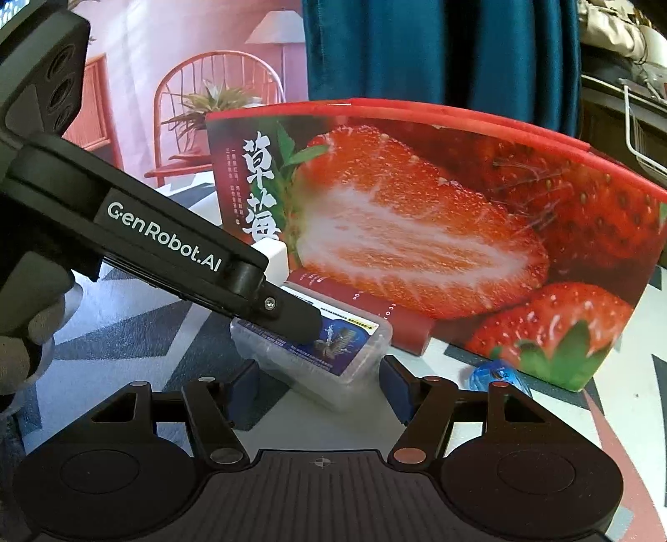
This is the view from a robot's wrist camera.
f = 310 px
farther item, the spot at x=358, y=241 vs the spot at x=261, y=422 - the spot at x=358, y=241
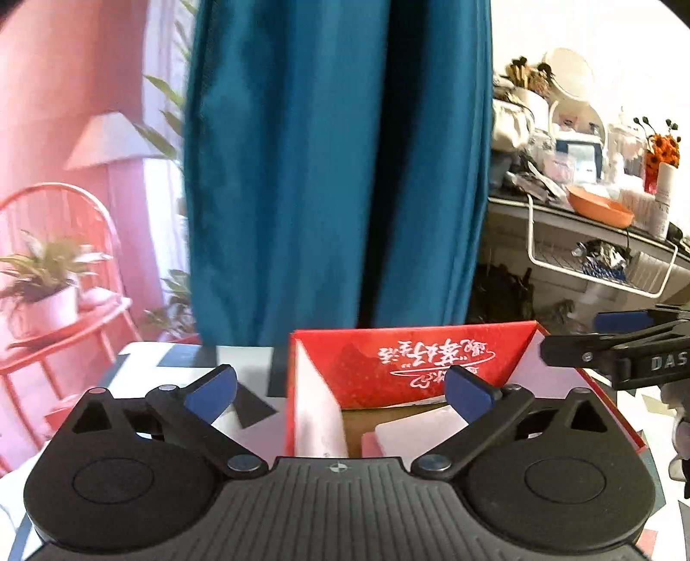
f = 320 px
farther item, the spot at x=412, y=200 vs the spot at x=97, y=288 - the spot at x=97, y=288
